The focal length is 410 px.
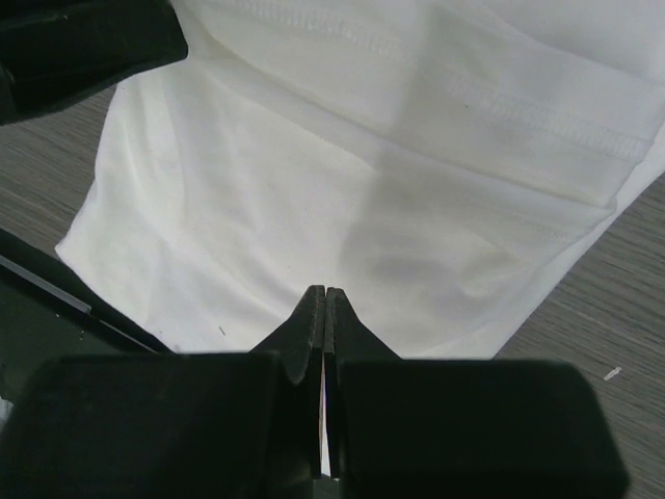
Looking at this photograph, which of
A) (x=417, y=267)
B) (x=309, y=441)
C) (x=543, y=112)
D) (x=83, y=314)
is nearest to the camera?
(x=309, y=441)

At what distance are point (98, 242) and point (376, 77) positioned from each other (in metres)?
0.172

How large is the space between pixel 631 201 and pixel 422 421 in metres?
0.169

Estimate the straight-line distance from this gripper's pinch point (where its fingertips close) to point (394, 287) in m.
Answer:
0.046

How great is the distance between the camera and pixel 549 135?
0.153 metres

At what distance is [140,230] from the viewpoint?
215 mm

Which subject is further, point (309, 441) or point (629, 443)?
point (629, 443)

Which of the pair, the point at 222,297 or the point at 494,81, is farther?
the point at 222,297

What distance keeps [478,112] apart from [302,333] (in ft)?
0.371

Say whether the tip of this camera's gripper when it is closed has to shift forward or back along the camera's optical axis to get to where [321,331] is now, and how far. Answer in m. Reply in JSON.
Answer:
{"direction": "back", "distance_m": 0.050}

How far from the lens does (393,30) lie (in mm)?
155

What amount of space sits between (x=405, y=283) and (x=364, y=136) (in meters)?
0.066

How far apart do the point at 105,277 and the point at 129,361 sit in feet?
0.737

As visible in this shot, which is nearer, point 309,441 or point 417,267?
point 309,441

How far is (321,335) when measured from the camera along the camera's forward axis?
0.097m

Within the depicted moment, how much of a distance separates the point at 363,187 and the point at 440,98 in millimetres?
47

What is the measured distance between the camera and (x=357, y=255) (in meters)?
0.185

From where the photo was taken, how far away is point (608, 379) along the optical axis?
0.181m

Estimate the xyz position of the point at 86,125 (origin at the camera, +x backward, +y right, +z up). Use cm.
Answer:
(-22.8, -14.0, 7.0)

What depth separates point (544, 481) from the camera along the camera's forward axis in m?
0.029

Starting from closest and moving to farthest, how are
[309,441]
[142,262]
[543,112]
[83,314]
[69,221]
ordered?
[309,441], [543,112], [142,262], [69,221], [83,314]

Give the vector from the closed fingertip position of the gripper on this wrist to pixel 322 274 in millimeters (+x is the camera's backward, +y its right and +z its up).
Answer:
(-43, -3, 6)

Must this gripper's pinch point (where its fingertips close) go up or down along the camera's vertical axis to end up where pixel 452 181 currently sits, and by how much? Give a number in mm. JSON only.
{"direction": "up", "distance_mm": 46}

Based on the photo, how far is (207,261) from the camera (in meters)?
0.208

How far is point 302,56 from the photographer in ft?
0.549

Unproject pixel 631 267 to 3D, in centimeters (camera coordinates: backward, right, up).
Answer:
(-16.6, 12.3, -0.8)

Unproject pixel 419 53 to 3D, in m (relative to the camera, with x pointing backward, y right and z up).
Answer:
(-0.156, 0.033, 0.075)
